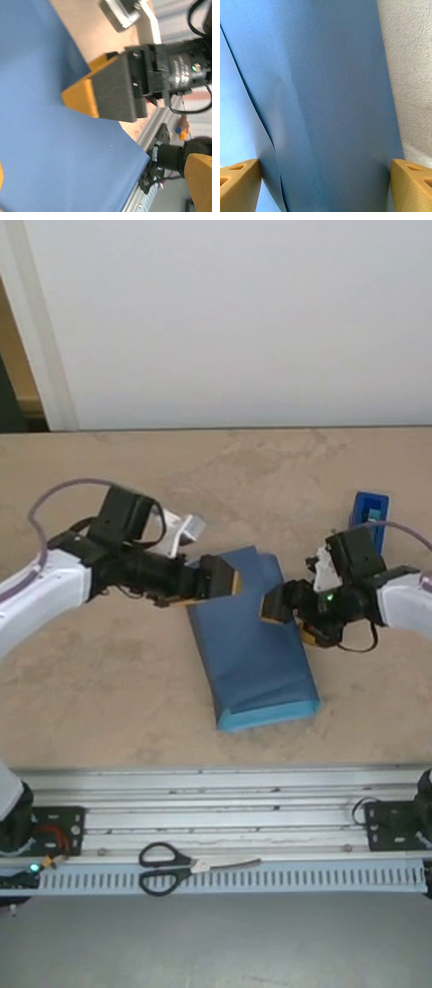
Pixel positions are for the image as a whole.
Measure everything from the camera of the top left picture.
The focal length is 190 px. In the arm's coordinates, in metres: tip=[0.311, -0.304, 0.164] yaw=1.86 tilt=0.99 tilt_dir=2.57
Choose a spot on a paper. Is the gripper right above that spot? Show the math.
Paper: pixel (10, 76)
Spot straight below the gripper: (10, 145)
Error right in the picture ≈ -0.006 m
Error up in the picture ≈ 0.055 m
Picture right, in the arm's axes = (cos(yaw), sin(yaw)) = (cos(1.86), sin(1.86)) = (-0.285, 0.958)
Picture up, in the arm's axes = (-sin(yaw), cos(yaw)) = (-0.958, -0.285)
Move = error right * picture right + error up * picture up = -0.006 * (-0.285, 0.958) + 0.055 * (-0.958, -0.285) = (-0.051, -0.021) m
Target = tip + move = (0.311, -0.304) + (-0.051, -0.021) = (0.260, -0.325) m
Length of the move = sqrt((-0.051)^2 + (-0.021)^2) = 0.055 m
Lined up (within 0.02 m)? 0.055 >= 0.02, so no
